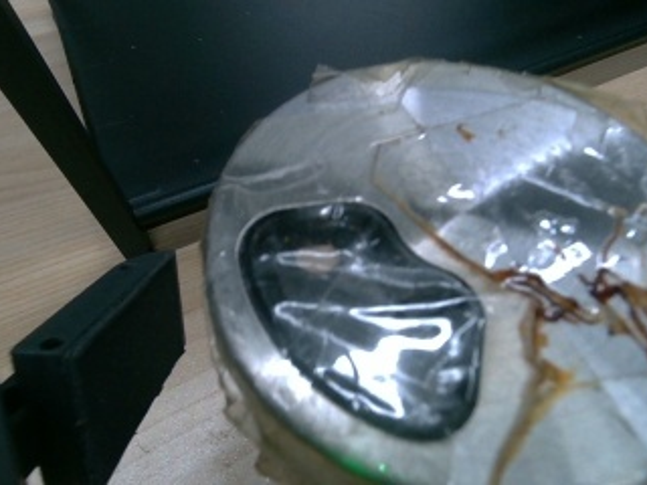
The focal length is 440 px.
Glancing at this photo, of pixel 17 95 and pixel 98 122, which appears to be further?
pixel 98 122

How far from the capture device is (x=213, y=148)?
18.2 centimetres

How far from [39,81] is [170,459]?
0.360 ft

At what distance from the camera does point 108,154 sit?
0.592ft

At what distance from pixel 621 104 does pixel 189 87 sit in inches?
8.30

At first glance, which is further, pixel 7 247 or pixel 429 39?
pixel 429 39

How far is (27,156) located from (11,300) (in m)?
0.074

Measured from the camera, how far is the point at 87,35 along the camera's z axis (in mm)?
228

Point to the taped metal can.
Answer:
(472, 273)

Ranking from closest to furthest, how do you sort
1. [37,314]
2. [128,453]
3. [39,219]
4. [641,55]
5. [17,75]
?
[17,75] → [128,453] → [37,314] → [39,219] → [641,55]

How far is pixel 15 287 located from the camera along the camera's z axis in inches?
6.41

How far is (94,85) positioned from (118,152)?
0.048 m

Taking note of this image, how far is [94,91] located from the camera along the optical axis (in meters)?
0.202

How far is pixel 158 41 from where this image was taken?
224 mm

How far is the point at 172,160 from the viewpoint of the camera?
7.03 inches

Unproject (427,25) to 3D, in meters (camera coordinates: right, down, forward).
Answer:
(0.056, -0.116, 0.234)

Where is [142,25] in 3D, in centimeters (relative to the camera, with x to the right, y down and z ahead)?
(-9.6, -11.6, 23.3)

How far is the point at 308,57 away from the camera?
0.712 ft
